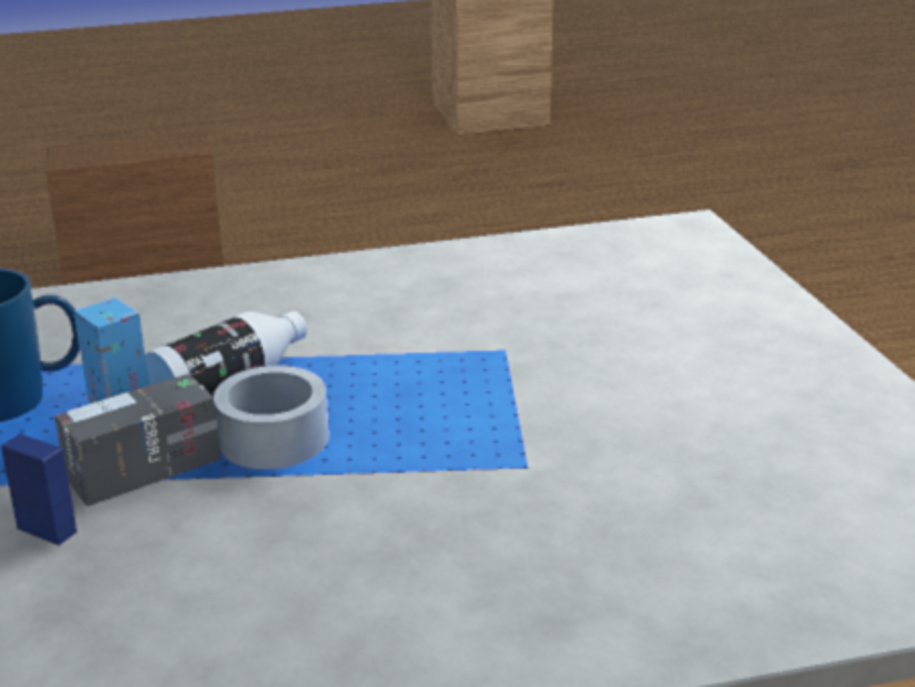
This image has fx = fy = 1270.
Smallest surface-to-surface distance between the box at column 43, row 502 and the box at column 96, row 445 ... 30 mm
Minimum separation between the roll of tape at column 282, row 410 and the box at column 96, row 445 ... 5 mm
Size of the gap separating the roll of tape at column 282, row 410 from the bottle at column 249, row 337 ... 30 mm
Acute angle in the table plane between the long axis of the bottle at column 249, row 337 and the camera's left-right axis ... 45°
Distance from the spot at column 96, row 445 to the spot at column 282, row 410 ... 196 mm
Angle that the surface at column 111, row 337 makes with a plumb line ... 0°
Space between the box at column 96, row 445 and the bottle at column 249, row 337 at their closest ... 21 mm
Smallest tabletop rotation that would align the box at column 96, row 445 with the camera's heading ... 55°
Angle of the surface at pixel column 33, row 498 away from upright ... 0°
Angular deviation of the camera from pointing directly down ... 62°
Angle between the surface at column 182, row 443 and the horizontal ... 90°
